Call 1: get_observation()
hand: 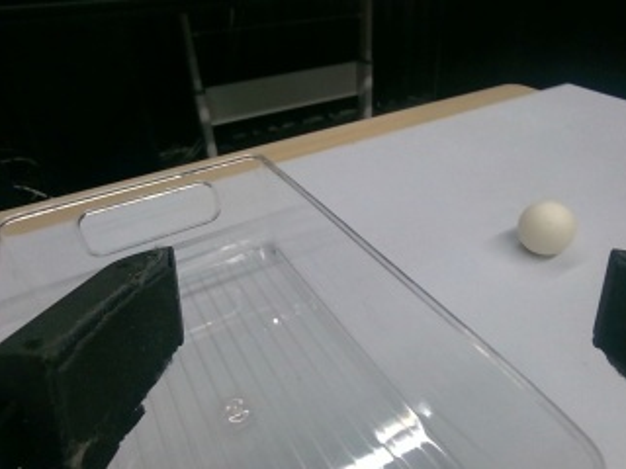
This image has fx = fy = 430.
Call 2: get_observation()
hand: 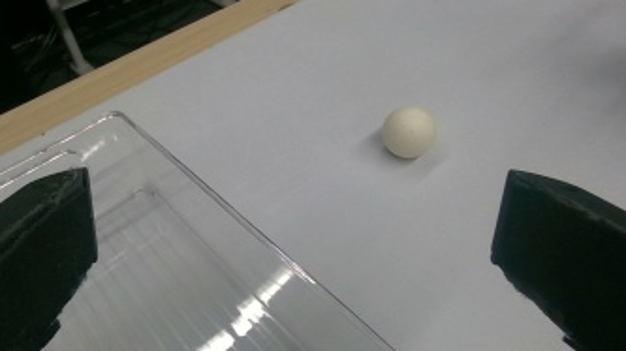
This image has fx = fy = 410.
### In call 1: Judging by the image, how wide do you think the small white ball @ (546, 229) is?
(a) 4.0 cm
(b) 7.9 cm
a

